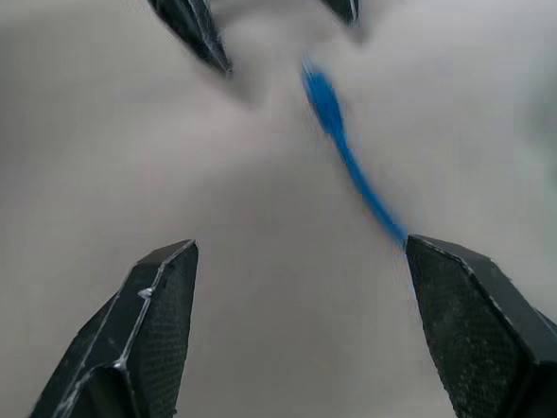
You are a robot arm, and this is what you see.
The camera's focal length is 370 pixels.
- Give the depth of point (x=250, y=109) relative to the camera. [centimeters] Round it. Number only.
= 17
- How far off is point (x=212, y=55) from whoever took this picture in centimeters? Round it. Number only.
= 16
- How far does point (x=213, y=68) lie from the point of view of this shot in centimeters? Round it. Number only.
= 18
- Can you see whether point (x=469, y=261) or point (x=270, y=160) is farther from the camera?
= point (x=270, y=160)
- Compute the depth of point (x=138, y=393) in camera coordinates. [centimeters] Round it. Number only.
= 6
- Please give distance of point (x=212, y=55) from point (x=469, y=261). [centimeters] Round it. Number only.
= 14
